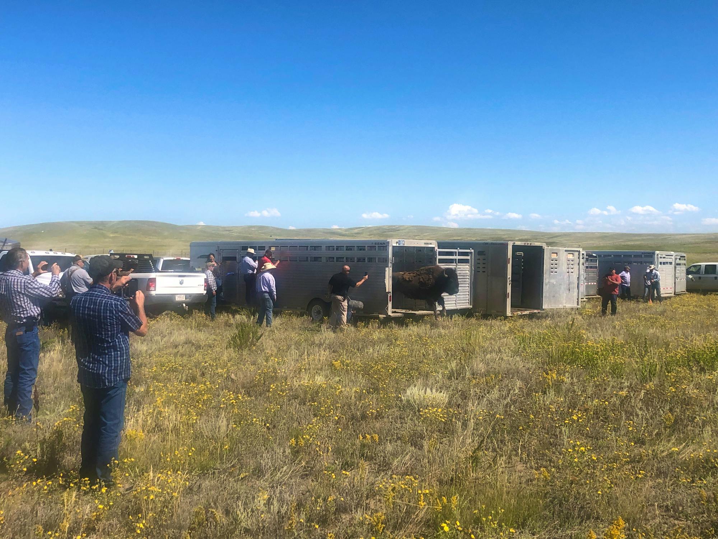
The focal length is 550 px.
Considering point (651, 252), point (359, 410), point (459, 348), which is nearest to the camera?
point (359, 410)

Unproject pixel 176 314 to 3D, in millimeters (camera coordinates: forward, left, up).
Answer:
(14875, 4963, -1217)

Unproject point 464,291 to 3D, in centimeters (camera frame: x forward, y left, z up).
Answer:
(1454, -280, -60)

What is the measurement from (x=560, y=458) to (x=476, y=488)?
1.18 metres

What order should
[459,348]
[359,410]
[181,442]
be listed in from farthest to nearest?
[459,348], [359,410], [181,442]

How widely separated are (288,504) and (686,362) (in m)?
7.30

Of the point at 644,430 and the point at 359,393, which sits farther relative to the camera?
the point at 359,393

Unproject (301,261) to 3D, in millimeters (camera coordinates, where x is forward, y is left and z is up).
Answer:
(14742, 1565, 228)

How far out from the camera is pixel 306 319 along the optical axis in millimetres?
13859

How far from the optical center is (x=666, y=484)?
4.68 metres

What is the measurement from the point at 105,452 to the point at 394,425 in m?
2.91

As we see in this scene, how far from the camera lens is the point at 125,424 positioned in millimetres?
5602

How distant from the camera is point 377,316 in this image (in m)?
13.7

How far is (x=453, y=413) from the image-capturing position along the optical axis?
6281mm

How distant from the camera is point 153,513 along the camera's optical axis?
3836mm

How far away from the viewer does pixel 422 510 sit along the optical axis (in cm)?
402

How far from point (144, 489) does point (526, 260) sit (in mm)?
13661

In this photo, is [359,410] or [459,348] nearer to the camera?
[359,410]

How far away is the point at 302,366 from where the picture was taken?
8.59 m

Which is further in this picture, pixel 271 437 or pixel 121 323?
pixel 271 437

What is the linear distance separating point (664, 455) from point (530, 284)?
1112 centimetres

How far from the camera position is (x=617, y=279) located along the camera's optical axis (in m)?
15.9

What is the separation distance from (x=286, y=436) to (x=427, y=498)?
1.88m
